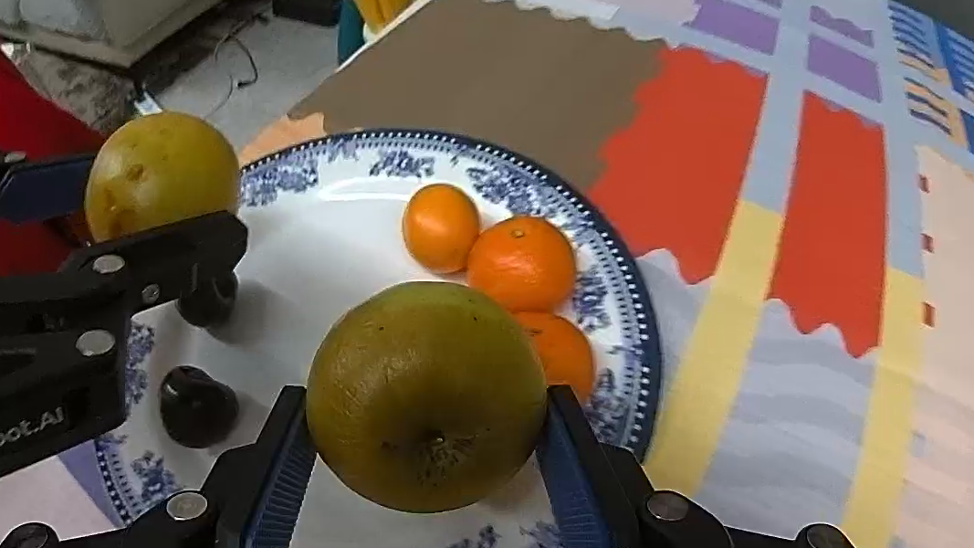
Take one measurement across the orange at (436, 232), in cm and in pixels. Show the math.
True size ≈ 3.2 cm
Opposite edges: (422, 264), (457, 188)
Apparent size = √((457 − 422)² + (264 − 188)²) = 84 px
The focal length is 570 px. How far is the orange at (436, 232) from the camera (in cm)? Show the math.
Depth = focal length × true size ÷ apparent size = 570 × 3.2 ÷ 84 = 21.7 cm
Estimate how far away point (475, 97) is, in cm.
29.9
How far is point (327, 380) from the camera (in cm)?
10.0
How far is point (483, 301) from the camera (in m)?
0.11
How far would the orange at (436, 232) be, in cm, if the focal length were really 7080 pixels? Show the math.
Depth = focal length × true size ÷ apparent size = 7080 × 3.2 ÷ 84 = 269.7 cm
